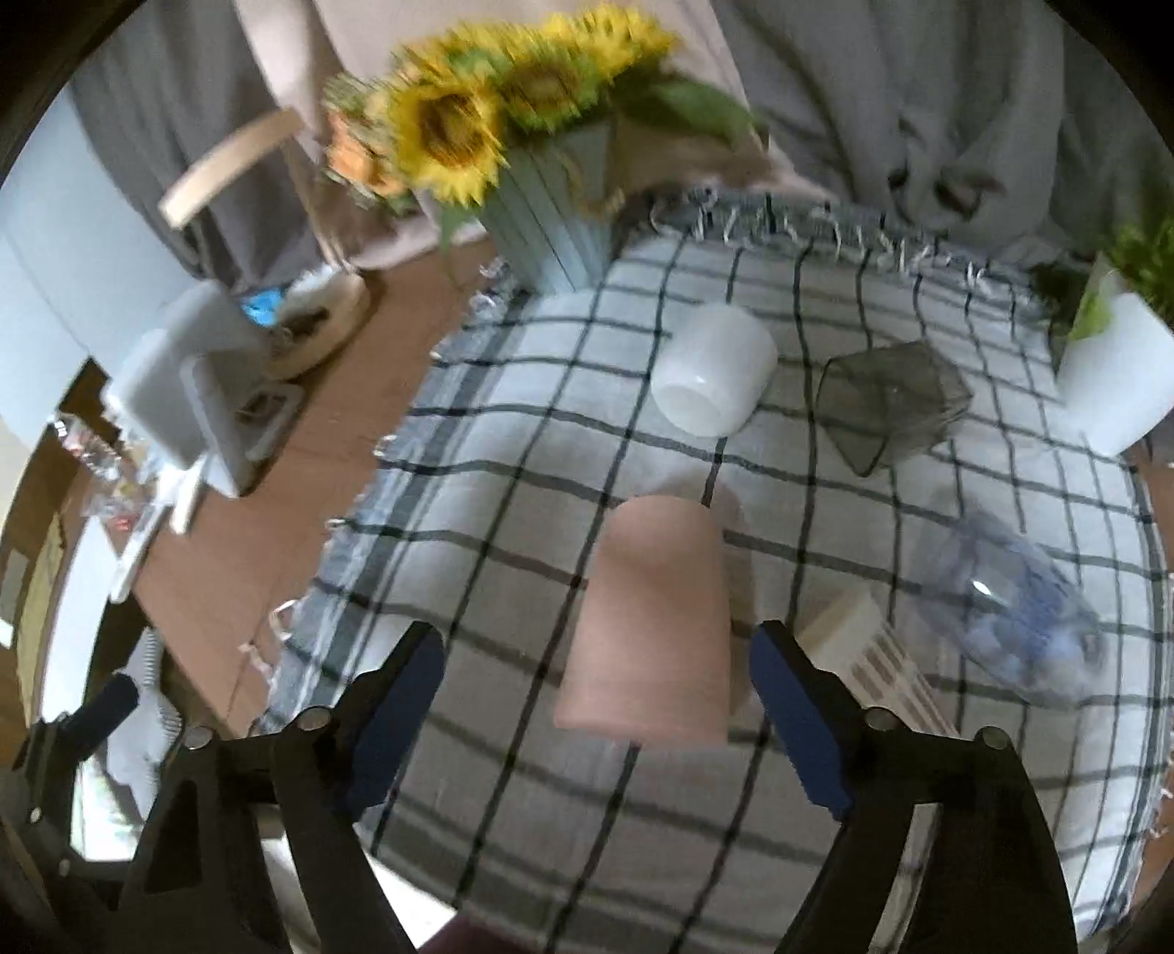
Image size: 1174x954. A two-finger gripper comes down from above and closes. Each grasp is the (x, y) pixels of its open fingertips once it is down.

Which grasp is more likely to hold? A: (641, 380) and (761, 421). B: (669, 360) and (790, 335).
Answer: A

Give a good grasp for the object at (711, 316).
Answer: [[655, 352], [777, 394]]

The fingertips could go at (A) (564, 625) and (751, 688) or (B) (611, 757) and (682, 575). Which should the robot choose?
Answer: A

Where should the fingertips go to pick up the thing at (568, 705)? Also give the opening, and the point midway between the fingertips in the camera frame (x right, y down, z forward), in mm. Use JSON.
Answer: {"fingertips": [[564, 609], [754, 625]], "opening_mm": 89, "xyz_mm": [29, 52, 200]}

